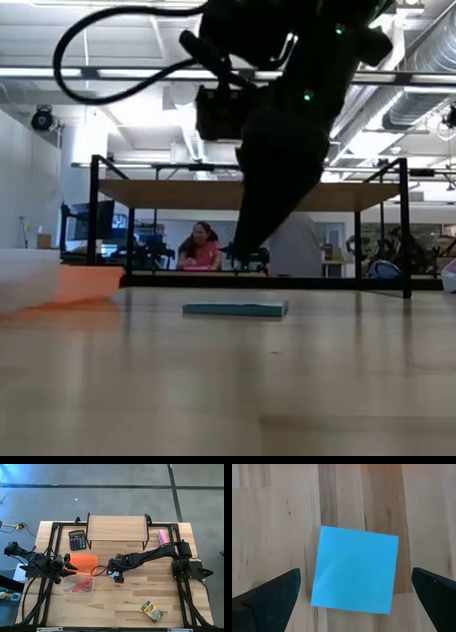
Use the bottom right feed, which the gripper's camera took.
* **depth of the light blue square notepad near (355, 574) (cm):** 13.8
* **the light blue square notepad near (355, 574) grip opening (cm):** 7.5
